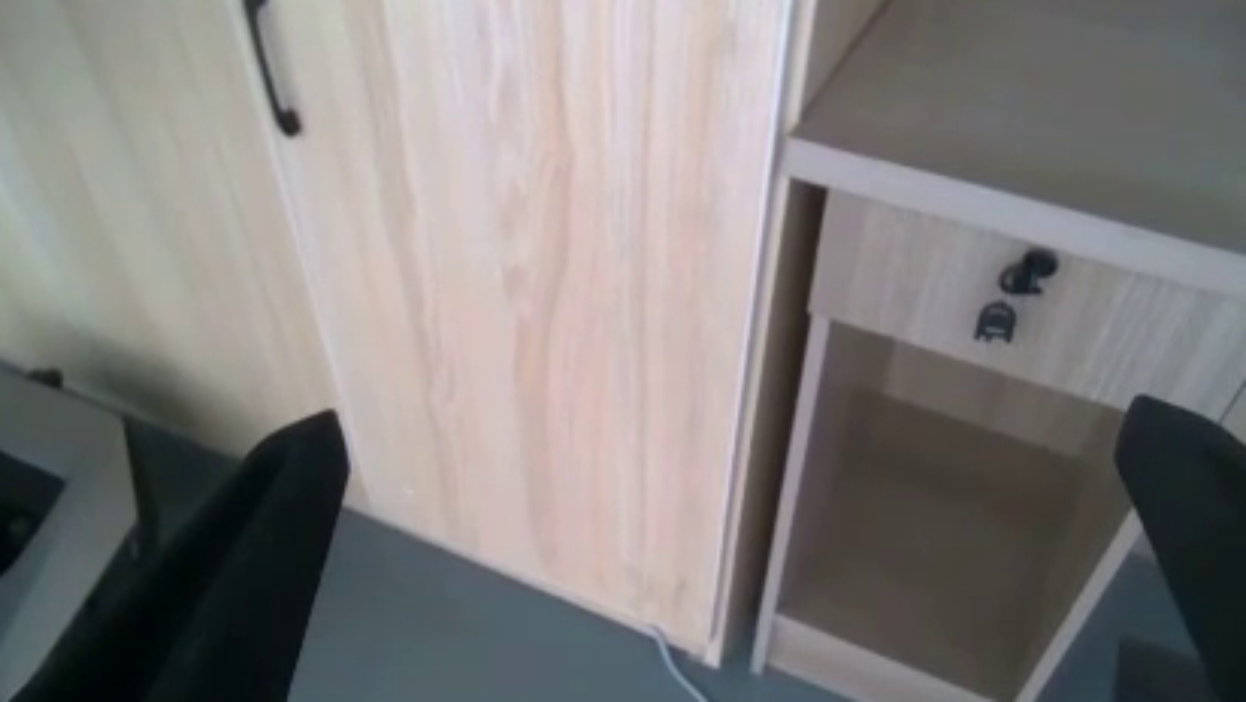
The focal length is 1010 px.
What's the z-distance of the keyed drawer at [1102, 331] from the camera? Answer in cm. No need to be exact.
64 cm from the camera.
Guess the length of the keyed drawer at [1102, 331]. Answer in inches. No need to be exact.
About 11 in.
